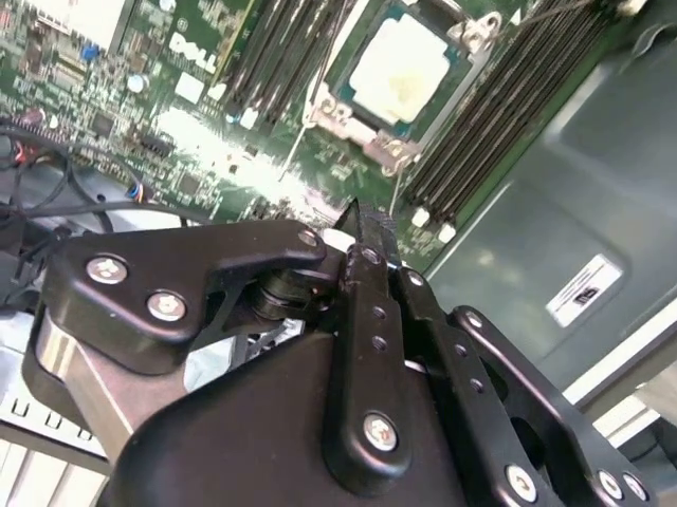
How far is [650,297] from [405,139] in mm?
148

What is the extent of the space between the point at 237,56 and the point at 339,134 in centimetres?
6.9

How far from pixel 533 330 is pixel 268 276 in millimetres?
128

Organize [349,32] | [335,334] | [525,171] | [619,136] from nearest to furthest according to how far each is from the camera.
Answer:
1. [335,334]
2. [619,136]
3. [349,32]
4. [525,171]

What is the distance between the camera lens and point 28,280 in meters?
0.210

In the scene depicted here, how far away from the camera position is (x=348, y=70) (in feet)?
0.754

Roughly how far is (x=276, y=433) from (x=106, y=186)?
264mm

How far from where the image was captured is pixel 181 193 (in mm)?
265

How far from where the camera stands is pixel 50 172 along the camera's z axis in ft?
0.836

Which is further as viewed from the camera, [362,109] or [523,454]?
[362,109]

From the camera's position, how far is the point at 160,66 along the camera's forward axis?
0.757 feet

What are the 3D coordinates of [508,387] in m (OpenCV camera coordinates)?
(0.045, 0.036, 0.108)

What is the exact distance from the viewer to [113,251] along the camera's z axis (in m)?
0.076

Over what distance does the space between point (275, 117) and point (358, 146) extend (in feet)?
0.168

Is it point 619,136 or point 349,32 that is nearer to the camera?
point 619,136

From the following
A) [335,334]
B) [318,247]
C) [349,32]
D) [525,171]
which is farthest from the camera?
[525,171]

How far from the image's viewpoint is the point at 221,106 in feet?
0.789

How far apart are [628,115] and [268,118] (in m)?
0.182

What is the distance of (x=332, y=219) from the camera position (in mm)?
274

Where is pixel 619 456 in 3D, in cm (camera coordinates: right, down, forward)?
(6.4, 4.7, 9.4)

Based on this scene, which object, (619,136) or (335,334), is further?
(619,136)

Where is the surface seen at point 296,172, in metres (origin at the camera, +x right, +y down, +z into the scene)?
(-0.025, -0.048, 0.259)

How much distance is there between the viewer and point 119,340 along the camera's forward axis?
0.218 ft
